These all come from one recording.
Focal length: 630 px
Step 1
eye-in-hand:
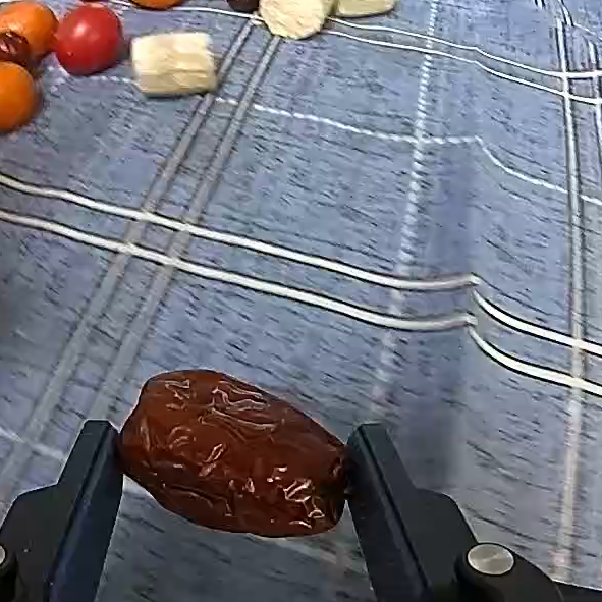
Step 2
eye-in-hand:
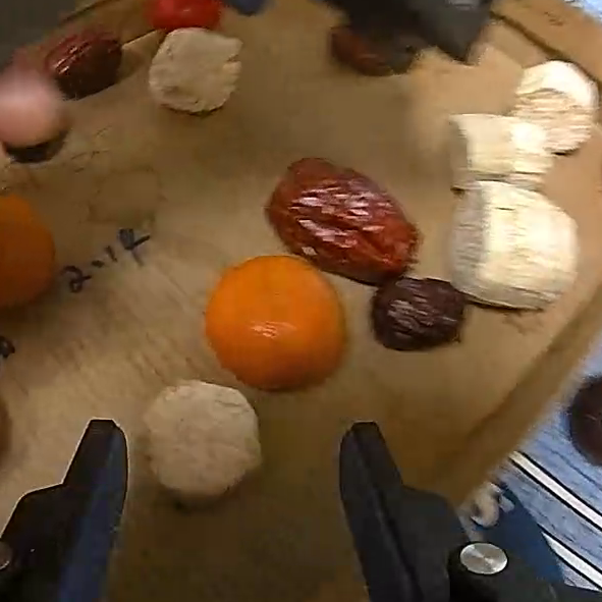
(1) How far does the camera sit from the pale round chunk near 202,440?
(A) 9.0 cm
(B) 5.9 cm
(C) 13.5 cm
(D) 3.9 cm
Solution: (C)
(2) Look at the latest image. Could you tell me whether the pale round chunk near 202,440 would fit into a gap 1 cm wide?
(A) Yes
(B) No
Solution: (B)
